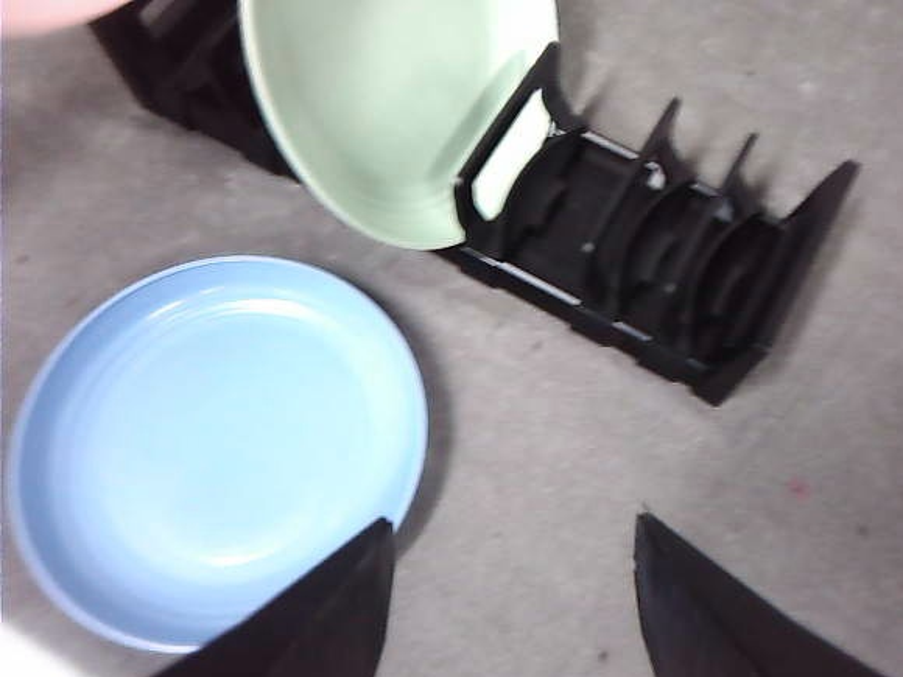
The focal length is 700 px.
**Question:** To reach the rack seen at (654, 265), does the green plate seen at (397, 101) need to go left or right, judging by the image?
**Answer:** right

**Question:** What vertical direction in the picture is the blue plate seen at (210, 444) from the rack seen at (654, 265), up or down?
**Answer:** down

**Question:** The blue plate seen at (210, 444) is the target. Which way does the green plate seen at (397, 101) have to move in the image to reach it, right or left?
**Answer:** left

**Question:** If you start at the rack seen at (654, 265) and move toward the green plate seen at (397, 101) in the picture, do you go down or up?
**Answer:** up

